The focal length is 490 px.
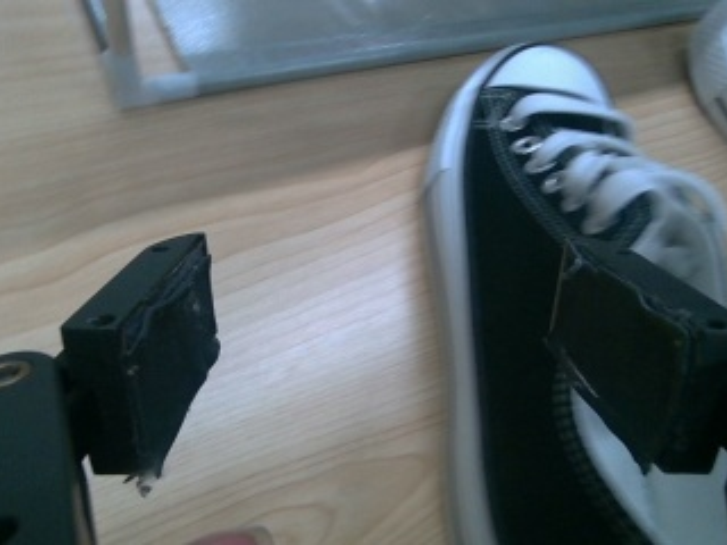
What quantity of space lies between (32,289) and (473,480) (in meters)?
0.16

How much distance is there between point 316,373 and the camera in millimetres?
176

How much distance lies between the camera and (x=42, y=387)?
0.07 metres

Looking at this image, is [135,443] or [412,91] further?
[412,91]

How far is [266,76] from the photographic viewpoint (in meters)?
0.24

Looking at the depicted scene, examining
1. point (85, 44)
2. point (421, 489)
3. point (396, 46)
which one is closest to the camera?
point (421, 489)

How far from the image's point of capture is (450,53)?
29.0cm

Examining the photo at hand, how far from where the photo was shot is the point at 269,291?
7.40 inches

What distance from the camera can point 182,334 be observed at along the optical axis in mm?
89

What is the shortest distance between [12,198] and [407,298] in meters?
0.16

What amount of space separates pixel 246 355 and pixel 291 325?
2.0 centimetres

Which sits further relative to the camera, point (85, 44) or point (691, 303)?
point (85, 44)

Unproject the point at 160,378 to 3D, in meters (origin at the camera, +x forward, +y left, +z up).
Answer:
(0.080, 0.033, -0.017)

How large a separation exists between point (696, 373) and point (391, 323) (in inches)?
5.03

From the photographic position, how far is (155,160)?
0.21m

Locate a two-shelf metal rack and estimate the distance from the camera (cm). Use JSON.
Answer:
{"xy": [328, 44], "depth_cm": 26.7}

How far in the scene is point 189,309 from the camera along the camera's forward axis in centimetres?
9.2

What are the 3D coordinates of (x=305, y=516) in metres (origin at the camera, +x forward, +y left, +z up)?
(0.152, 0.018, -0.076)
